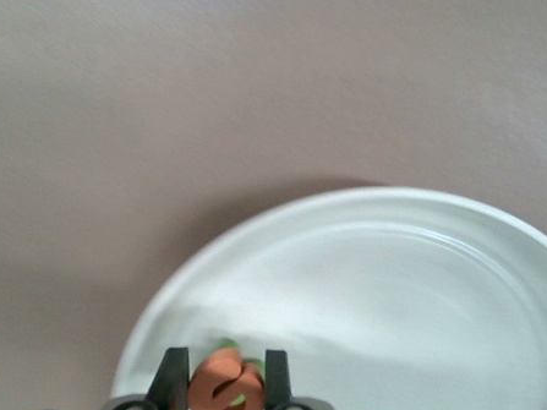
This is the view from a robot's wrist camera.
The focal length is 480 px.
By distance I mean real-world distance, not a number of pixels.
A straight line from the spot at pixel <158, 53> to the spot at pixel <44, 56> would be 4 centimetres long.
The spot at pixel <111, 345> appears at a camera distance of 19 centimetres.
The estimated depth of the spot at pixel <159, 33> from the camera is 17 centimetres.
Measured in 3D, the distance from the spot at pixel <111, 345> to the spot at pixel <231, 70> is 12 centimetres.
